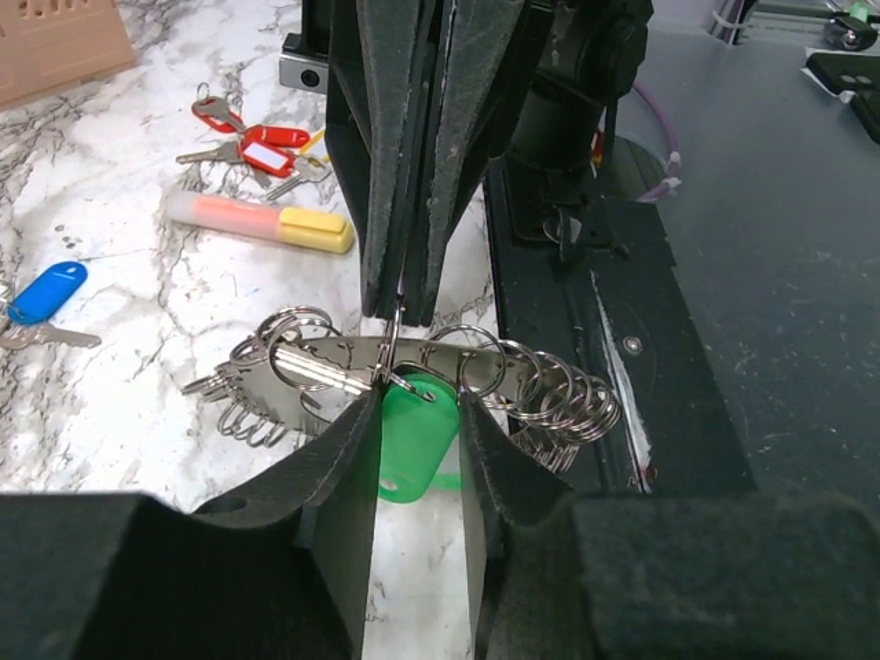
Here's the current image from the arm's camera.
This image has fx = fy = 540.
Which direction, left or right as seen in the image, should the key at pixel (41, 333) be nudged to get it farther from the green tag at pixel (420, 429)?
Left.
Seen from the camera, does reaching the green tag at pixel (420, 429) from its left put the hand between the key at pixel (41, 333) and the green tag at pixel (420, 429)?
Yes.
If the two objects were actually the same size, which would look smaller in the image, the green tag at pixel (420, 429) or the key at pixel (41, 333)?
The key.
